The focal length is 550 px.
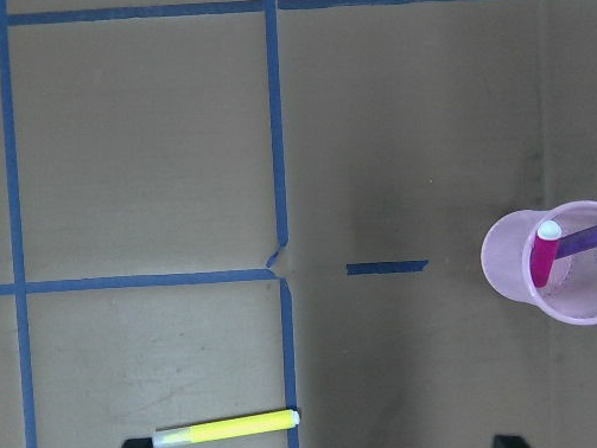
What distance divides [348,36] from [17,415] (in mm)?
456

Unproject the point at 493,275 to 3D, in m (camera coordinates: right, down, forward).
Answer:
(0.169, 0.045, 0.479)

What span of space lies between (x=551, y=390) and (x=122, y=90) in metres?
0.47

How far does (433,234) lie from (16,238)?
0.38 metres

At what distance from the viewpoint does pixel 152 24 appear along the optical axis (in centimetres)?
49.2

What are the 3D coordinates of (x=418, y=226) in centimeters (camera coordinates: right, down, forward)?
(10.8, 0.3, 49.7)

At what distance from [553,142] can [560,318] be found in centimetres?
17.7

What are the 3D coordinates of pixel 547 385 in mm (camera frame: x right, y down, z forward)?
(226, 147, 499)

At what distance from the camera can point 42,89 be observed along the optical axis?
490 mm

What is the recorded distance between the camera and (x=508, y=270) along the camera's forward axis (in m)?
0.44

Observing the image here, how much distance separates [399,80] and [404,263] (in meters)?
0.17

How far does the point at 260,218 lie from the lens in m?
0.49

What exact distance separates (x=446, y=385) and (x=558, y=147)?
237mm

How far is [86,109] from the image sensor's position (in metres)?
0.49

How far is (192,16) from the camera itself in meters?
0.49

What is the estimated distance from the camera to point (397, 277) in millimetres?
496

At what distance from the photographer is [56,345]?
49.0cm

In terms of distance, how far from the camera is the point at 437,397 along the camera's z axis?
49.7cm
